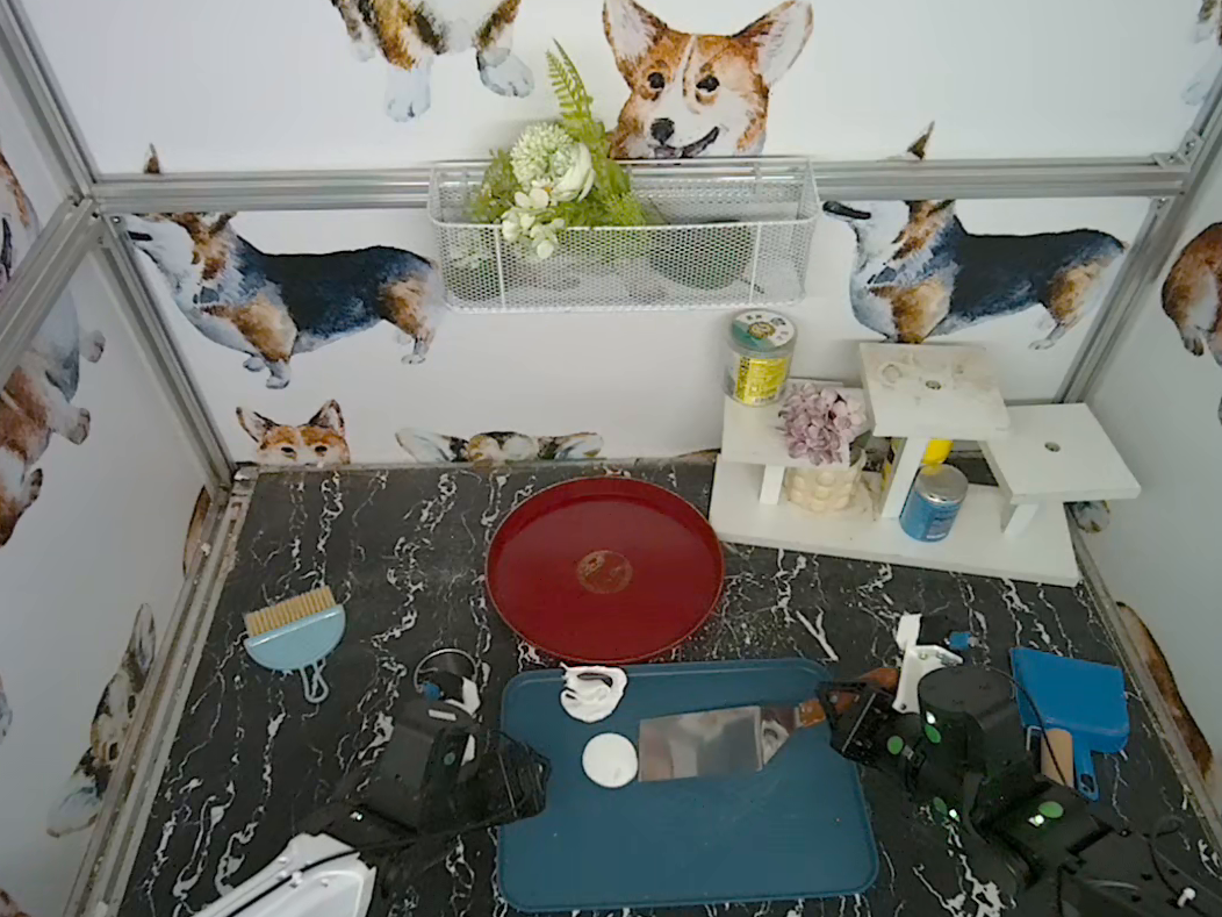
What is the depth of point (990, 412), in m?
0.977
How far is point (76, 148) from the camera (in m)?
0.892
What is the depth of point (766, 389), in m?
1.062
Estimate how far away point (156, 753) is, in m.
0.982
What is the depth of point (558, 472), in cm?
123.7
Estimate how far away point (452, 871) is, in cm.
87.2
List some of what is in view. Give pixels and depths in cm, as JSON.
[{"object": "artificial green white plant", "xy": [552, 176], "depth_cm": 80.7}, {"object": "round red tray", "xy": [604, 568], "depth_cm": 111.9}, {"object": "purple flower pot", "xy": [826, 429], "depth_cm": 96.7}, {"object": "white tiered shelf stand", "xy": [927, 461], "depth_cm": 108.9}, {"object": "yellow green can", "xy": [760, 344], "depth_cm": 102.5}, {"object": "blue bottle yellow cap", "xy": [933, 502], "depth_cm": 108.0}]
